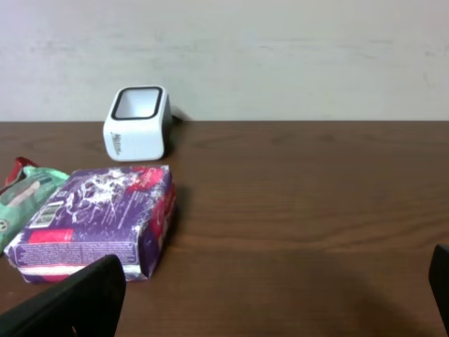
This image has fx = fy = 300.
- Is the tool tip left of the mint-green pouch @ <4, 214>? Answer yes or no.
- no
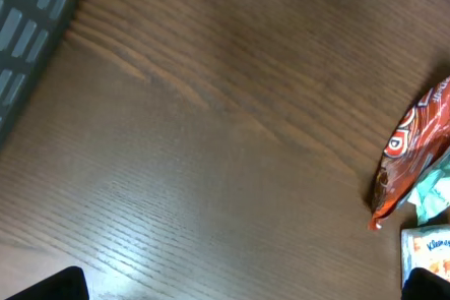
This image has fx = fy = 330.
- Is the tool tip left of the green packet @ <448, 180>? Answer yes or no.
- yes
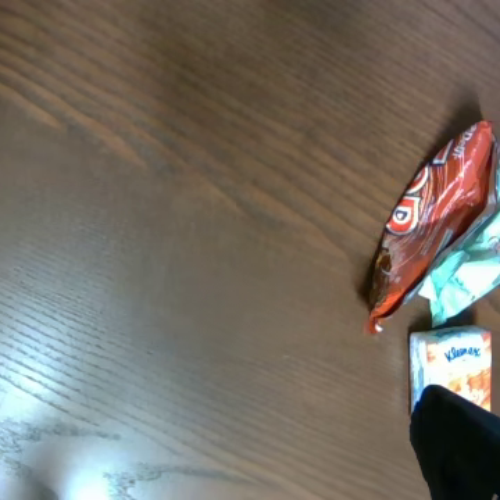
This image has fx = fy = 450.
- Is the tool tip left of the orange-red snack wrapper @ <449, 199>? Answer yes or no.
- yes
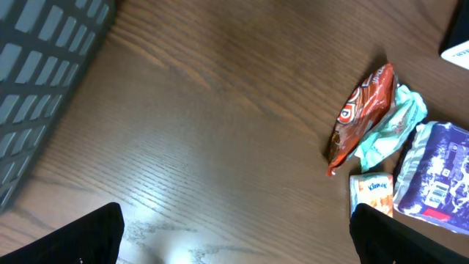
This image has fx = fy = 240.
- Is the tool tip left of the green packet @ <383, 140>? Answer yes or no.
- yes
